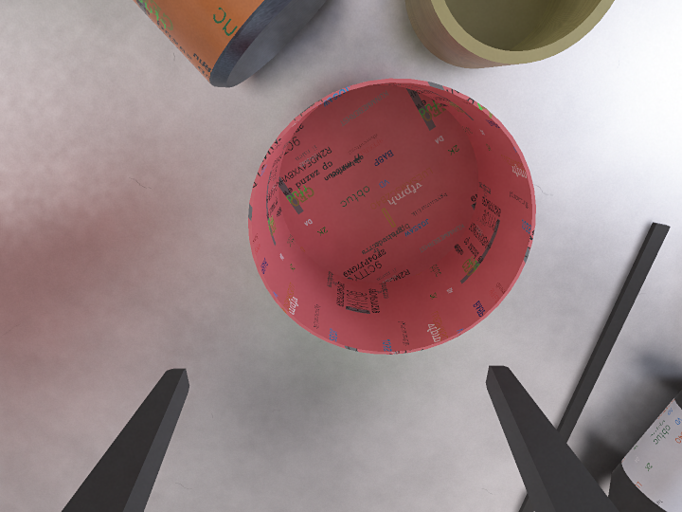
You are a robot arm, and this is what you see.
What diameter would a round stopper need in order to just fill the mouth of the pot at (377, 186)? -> 4.2 in
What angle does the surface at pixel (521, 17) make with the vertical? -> 90°
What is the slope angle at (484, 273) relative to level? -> 89°
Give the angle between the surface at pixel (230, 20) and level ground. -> 18°
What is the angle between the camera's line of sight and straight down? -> 21°
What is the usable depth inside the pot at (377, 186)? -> 2.7 in
